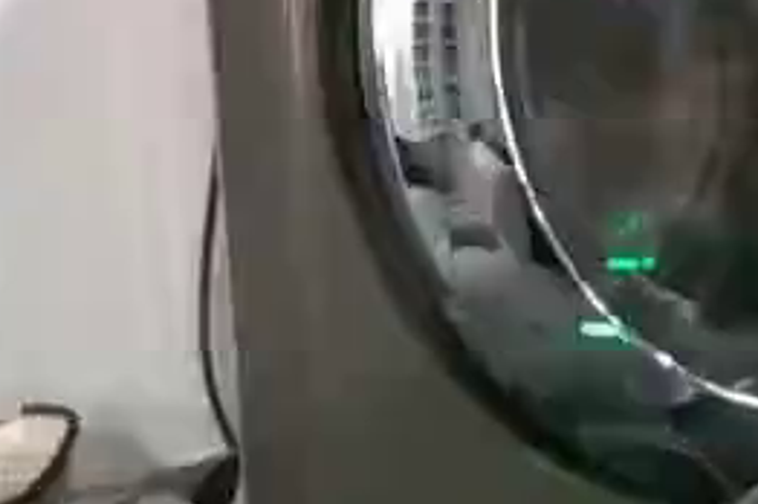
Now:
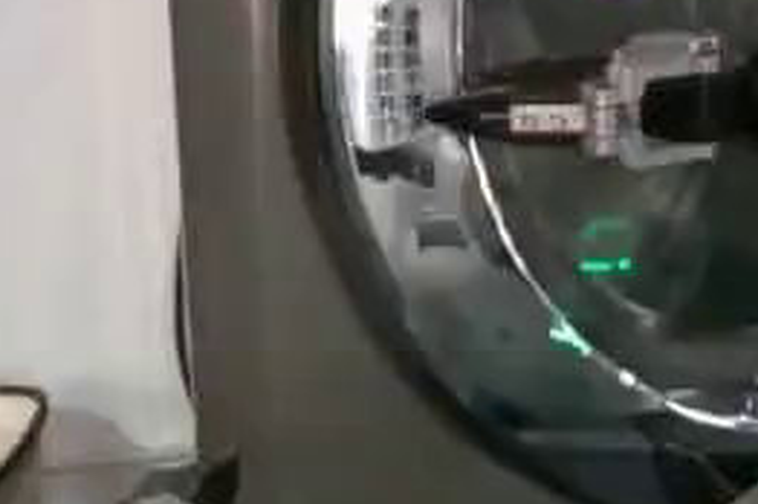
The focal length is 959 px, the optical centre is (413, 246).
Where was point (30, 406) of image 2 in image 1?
[60, 426]
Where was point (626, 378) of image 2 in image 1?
[669, 365]
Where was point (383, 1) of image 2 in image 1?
out of view
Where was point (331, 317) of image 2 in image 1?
[370, 315]
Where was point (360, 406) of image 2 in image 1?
[400, 403]
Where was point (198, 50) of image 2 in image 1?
[236, 58]
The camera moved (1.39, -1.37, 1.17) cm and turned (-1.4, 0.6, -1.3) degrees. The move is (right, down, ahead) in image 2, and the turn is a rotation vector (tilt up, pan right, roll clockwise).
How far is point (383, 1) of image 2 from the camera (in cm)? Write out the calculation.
In image 1: out of view, so can't triangulate
Depth by eye ≈ 44.7 cm
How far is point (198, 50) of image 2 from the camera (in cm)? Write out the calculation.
In image 1: (236, 58)
Lens distortion: small
Corrected for the turn = (236, 58) rotated by (1.4, -0.6, 1.3) degrees = (229, 29)
Shift in x = 229 - 198 = 31 px
Pixels from centre = 229 - 413 = -184 px
Depth = (focal length × move right - pixels from centre × move ahead) / shift = (959 × 1.39 - (-184) × 1.17) / 31 = (1333.01 - (-215.28)) / 31 = 1548.29 / 31 = 49.9 cm
